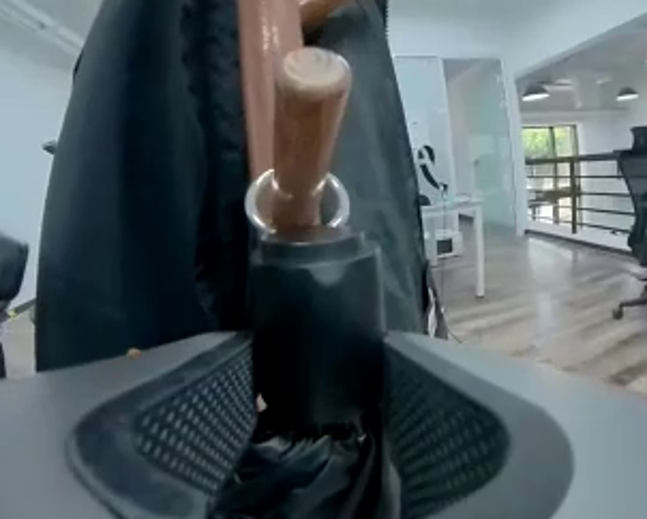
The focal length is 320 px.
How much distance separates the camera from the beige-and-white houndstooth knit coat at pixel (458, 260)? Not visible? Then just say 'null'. null
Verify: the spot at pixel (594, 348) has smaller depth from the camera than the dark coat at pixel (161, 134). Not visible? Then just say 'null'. No
